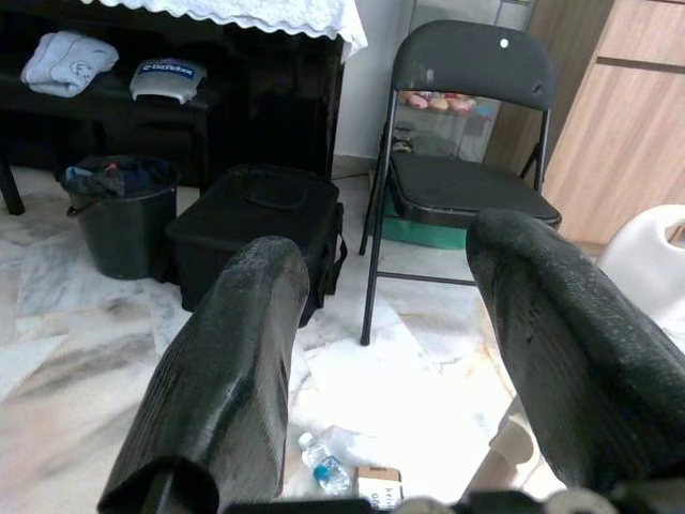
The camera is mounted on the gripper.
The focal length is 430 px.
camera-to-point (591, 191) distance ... 143.7 centimetres.
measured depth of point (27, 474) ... 73.9 centimetres.
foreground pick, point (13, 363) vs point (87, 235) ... Point (13, 363).
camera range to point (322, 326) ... 110.6 centimetres.
